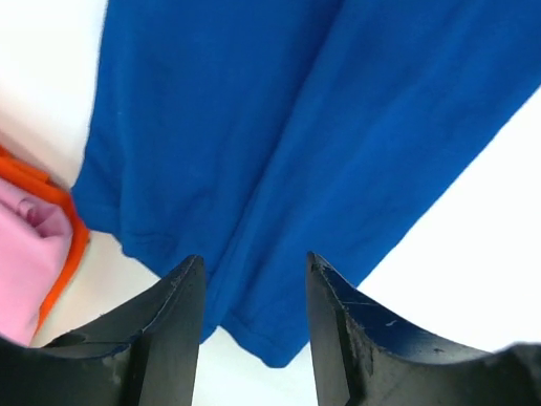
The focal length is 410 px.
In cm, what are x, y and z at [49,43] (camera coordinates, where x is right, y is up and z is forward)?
(-13.4, 9.7, 24.2)

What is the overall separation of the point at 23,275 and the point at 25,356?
0.847 ft

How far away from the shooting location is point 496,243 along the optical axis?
0.745ft

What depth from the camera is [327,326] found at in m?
0.102

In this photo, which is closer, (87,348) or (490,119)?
(87,348)

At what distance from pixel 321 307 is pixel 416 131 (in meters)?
0.132

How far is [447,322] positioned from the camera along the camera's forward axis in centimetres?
25.4

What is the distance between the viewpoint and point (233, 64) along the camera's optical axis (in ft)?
0.724

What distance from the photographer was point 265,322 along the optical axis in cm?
27.5

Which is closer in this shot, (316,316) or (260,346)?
(316,316)

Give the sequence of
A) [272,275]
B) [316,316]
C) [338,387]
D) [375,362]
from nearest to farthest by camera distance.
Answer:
[375,362]
[338,387]
[316,316]
[272,275]

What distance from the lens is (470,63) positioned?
19.3 centimetres

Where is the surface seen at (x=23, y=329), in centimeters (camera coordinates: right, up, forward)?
(-17.1, -8.8, 27.1)

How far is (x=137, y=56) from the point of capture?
229 millimetres

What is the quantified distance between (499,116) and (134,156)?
0.653 ft

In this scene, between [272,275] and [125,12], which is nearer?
[125,12]

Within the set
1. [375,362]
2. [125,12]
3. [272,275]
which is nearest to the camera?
[375,362]

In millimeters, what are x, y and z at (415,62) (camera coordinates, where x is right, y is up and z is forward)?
(68, 66, 197)

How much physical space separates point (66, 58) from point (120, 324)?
0.218m

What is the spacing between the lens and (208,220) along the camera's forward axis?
26.2 cm

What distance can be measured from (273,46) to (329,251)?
0.393 ft

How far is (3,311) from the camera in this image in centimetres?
26.7

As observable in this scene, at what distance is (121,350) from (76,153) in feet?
0.788
